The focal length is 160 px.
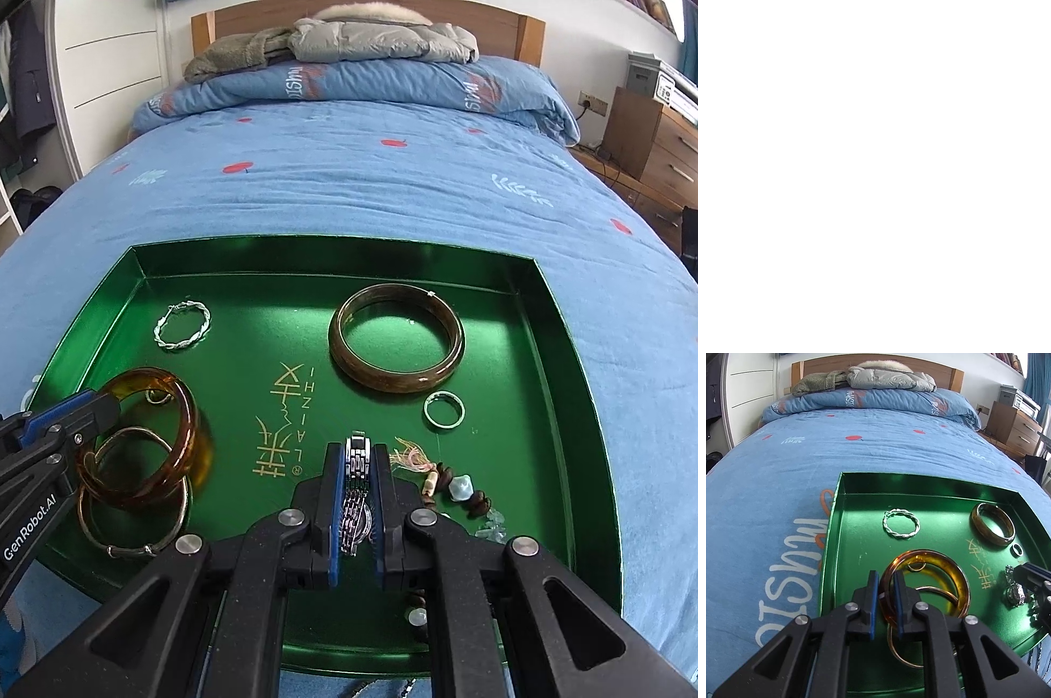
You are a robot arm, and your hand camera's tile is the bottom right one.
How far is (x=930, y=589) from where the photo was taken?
0.409ft

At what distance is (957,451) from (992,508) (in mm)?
276

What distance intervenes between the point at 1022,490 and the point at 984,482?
6.44 inches

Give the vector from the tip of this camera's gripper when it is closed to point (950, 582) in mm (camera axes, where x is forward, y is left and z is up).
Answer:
(4, -60, -13)

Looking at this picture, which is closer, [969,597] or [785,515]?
[969,597]

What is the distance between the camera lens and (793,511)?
184mm

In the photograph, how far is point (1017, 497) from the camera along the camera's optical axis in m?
0.213

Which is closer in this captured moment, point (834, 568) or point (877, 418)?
point (834, 568)

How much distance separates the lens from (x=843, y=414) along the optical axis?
0.652 m

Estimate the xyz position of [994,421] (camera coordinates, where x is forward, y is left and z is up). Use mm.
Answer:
(1137, -1209, 1143)

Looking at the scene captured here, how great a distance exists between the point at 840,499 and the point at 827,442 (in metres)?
0.265

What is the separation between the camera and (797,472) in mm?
246

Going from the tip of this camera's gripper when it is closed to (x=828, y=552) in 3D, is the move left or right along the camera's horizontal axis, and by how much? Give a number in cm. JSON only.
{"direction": "left", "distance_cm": 4.3}

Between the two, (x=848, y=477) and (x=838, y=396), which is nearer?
(x=848, y=477)

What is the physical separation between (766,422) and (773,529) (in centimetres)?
113.7

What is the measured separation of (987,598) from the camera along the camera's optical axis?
122mm

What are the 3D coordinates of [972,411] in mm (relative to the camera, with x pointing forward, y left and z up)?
(810, -658, 837)

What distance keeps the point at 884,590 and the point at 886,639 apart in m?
0.039

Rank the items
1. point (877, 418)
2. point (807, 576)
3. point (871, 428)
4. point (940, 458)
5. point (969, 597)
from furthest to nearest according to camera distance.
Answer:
point (877, 418) > point (871, 428) > point (940, 458) > point (807, 576) > point (969, 597)

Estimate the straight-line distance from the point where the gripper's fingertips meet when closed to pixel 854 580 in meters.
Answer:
0.027

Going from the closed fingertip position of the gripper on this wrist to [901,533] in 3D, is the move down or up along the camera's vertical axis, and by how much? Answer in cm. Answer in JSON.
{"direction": "up", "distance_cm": 3.2}

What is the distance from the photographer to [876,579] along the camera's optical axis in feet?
0.356

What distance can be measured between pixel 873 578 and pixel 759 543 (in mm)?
139

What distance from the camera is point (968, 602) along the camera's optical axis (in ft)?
0.352

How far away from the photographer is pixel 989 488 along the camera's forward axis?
207 mm

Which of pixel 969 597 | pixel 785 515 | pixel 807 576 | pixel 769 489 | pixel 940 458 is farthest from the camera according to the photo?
pixel 940 458

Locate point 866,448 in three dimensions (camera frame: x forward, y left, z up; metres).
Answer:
(0.324, 0.027, 0.166)
